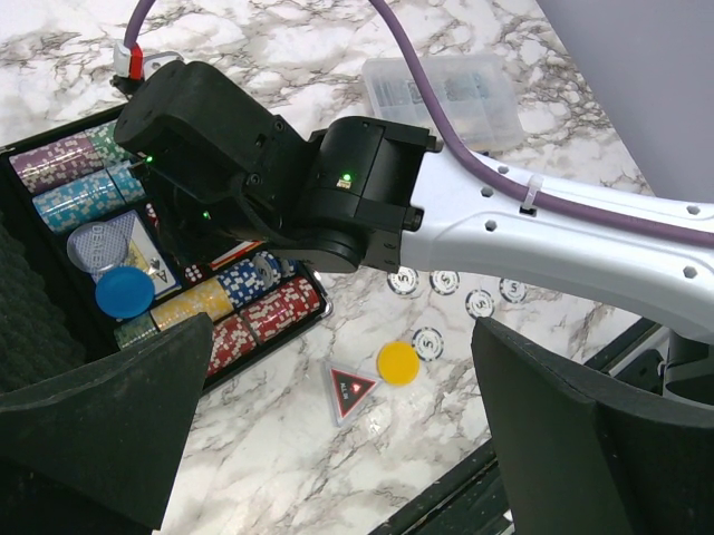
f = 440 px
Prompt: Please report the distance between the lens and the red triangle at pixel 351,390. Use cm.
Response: about 48.1 cm

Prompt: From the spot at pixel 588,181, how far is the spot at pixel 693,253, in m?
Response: about 0.507 m

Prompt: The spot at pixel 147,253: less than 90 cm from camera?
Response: yes

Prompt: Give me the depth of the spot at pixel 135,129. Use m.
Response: about 0.225 m

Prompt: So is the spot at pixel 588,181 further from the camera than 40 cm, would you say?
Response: yes

